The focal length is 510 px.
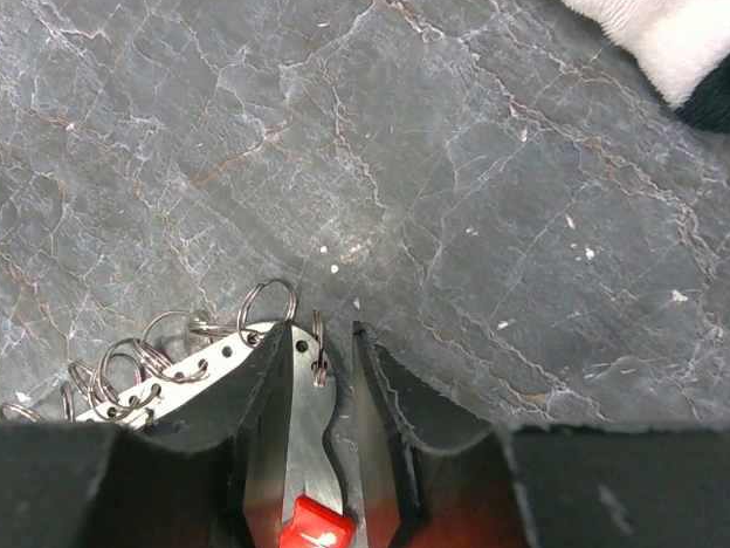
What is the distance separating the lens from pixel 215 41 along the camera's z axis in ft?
0.594

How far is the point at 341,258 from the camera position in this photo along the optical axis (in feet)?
0.547

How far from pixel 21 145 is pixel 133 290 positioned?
0.080 m

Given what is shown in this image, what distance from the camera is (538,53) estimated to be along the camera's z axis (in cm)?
16.1

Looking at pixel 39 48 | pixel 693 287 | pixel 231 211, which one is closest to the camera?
pixel 693 287

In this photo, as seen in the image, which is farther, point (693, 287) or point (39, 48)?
point (39, 48)

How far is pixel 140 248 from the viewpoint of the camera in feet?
0.590

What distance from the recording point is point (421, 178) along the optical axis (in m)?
0.164

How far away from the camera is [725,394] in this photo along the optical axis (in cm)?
14.5

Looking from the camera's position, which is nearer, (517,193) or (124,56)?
(517,193)

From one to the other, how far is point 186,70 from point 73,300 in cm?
9.6

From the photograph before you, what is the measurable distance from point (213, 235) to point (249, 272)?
0.019m

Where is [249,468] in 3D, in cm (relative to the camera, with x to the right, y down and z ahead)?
(-1.5, 2.5, 6.4)

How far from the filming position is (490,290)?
158 mm

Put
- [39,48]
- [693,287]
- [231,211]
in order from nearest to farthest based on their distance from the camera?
[693,287] < [231,211] < [39,48]

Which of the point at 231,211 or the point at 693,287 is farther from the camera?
the point at 231,211

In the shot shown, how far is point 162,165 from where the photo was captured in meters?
0.181

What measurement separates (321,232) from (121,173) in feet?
0.269

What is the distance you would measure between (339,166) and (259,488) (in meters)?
0.118

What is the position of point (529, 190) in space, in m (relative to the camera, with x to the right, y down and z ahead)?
(0.050, -0.026, 0.158)

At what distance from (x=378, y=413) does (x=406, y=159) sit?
0.335 ft

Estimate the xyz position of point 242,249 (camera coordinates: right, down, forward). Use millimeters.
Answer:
(-43, -8, 173)

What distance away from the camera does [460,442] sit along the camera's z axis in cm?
6.9
